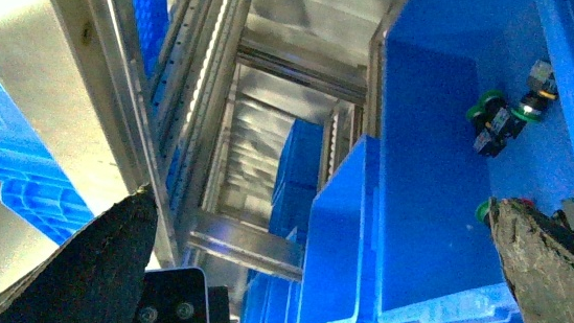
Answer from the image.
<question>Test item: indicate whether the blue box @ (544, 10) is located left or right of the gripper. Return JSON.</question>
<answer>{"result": "right"}</answer>
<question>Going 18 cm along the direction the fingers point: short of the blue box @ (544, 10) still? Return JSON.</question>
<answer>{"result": true}</answer>
